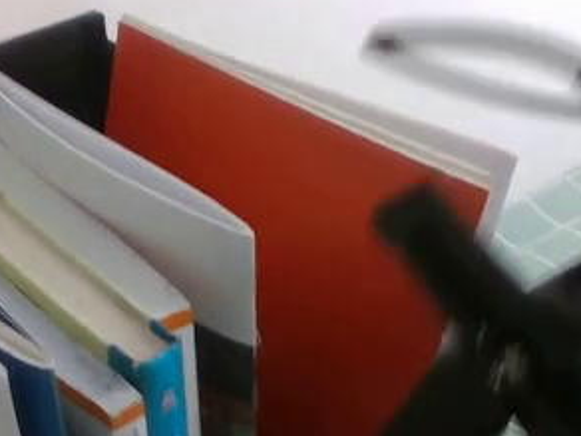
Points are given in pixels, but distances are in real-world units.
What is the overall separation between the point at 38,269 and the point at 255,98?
143 mm

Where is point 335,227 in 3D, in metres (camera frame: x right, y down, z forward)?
(0.019, 0.004, 0.524)

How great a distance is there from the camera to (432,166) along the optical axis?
0.489 metres

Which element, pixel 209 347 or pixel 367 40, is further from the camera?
pixel 367 40

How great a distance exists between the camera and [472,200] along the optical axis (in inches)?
19.01

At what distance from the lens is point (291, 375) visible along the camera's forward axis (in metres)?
0.560

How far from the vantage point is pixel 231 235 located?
1.417 feet

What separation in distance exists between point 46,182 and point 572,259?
1.800 ft

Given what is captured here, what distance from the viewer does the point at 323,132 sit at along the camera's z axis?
1.701ft

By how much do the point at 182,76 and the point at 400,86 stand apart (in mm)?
291

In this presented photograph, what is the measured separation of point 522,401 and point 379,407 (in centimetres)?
17.3

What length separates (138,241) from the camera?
0.466m

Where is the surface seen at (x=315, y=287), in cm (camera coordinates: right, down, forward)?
(1.1, 3.1, 53.9)

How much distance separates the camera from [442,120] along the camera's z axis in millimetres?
881

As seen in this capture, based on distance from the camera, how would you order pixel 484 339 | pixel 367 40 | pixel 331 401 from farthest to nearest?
pixel 367 40
pixel 331 401
pixel 484 339

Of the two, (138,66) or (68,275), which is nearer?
(68,275)

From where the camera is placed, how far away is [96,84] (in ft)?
2.057

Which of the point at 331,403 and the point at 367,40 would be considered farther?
the point at 367,40

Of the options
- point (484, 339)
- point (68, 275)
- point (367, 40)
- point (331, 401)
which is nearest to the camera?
point (484, 339)

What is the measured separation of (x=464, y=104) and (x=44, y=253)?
1.639 feet

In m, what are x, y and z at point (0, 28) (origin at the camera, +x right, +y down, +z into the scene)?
(-0.140, -0.091, 0.586)

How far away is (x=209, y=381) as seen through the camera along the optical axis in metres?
0.474

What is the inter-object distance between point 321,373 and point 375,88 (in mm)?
307
